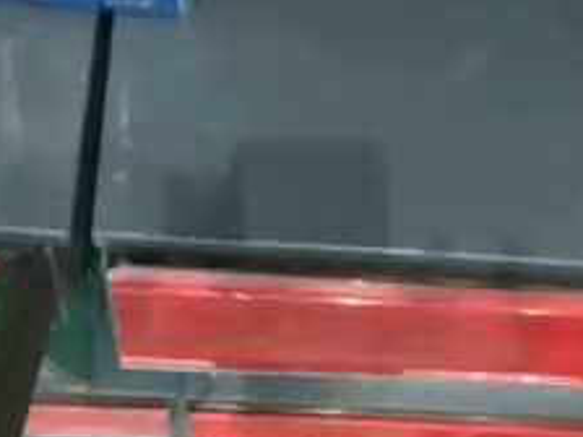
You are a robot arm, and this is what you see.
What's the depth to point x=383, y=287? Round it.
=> 25 cm
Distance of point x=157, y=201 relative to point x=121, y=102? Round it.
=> 3 cm
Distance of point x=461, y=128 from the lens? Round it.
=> 26 cm
